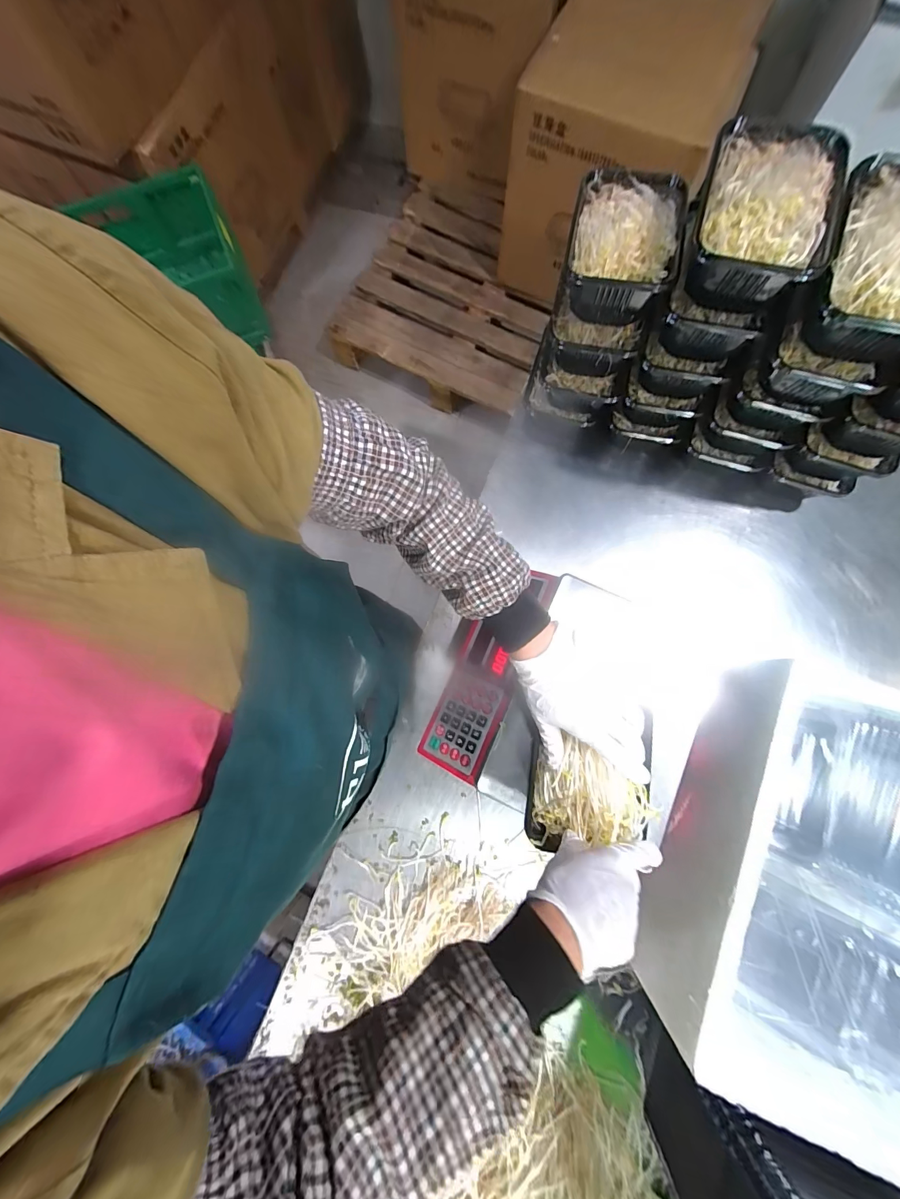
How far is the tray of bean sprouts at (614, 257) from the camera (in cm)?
46.7
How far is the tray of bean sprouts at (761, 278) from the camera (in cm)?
40.4
